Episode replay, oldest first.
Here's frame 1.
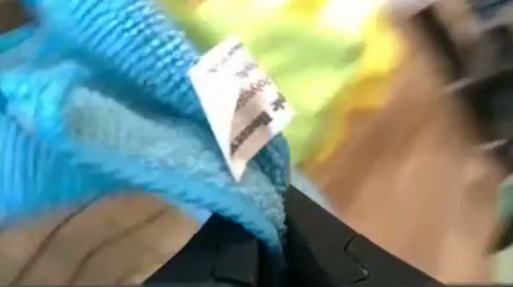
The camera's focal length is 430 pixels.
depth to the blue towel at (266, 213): 8 centimetres.
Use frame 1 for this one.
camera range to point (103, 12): 8 centimetres.
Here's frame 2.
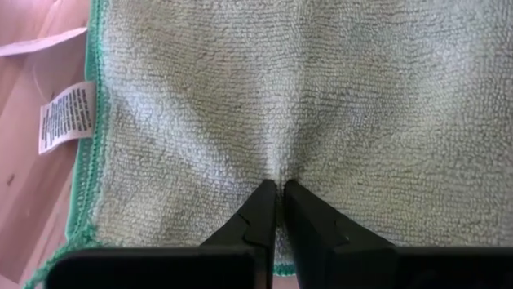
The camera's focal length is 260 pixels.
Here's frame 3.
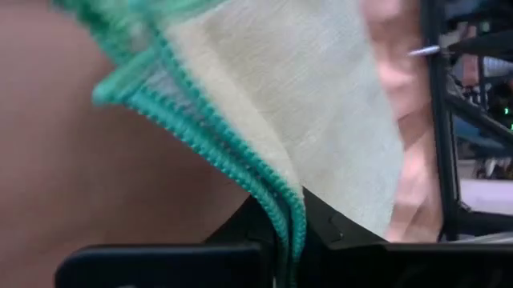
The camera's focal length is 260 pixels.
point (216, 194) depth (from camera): 12 centimetres.
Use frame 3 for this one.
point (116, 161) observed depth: 9 centimetres.
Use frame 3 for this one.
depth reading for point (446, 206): 44 centimetres.
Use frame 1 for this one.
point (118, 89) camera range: 9 centimetres.
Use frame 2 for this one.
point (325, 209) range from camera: 8 centimetres.
